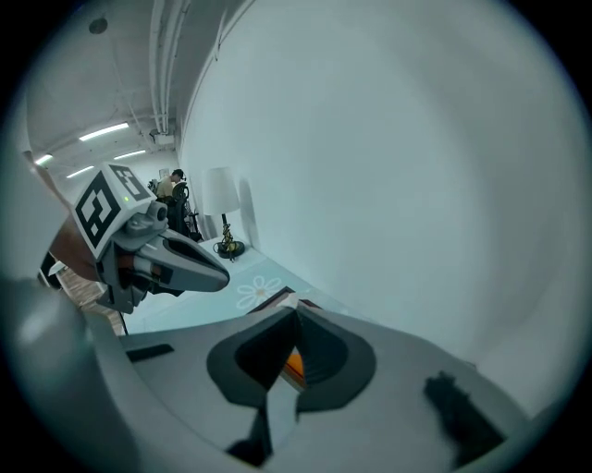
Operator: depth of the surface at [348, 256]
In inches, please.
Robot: 12.4 inches.
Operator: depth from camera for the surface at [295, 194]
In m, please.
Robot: 0.375 meters.
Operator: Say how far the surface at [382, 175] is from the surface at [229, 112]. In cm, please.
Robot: 73.4 centimeters.
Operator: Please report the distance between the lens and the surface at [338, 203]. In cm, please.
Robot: 29.4 centimeters.
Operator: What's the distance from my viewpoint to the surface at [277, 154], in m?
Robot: 0.373 meters.
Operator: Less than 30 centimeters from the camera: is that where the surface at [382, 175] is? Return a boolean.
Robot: True
